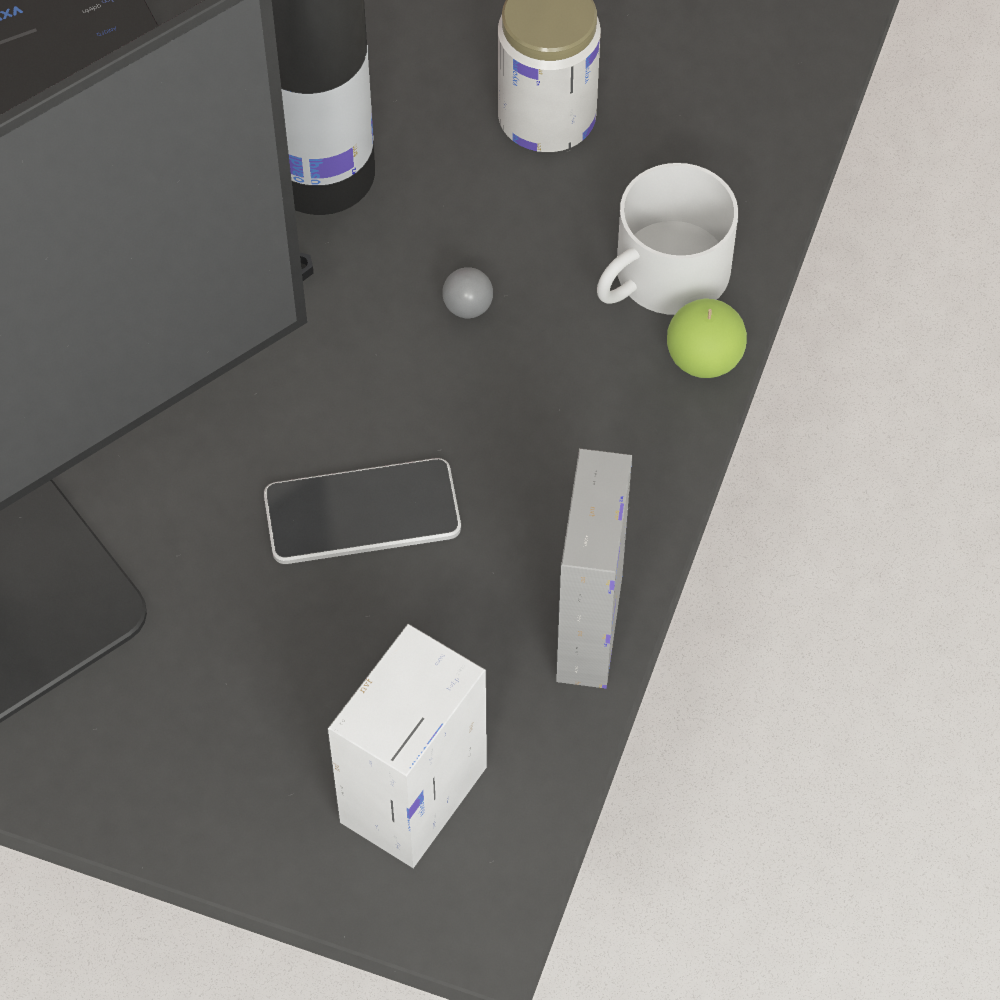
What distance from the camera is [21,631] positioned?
197.7 cm

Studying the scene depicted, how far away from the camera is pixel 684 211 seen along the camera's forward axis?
7.076 feet

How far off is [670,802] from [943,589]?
0.39 m

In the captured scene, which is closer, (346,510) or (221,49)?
(221,49)

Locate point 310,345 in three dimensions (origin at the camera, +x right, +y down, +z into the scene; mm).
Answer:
(-149, -121, 2115)

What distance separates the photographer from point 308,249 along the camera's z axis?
216.1 cm

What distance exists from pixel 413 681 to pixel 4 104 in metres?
0.67

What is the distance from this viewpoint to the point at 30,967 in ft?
8.76

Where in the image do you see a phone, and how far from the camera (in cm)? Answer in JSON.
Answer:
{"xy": [361, 510], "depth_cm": 203.1}

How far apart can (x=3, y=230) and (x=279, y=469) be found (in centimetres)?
43.9

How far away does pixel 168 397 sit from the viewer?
1.93 metres

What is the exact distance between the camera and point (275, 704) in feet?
6.43

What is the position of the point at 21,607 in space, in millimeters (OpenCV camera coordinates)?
(-352, 79, 1987)

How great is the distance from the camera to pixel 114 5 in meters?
2.22

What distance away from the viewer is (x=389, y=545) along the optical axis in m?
2.02

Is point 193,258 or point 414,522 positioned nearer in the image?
point 193,258

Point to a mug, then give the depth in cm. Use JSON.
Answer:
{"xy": [673, 239], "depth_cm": 216.1}

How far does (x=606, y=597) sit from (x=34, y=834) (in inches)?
17.37

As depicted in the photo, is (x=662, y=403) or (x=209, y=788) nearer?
(x=209, y=788)
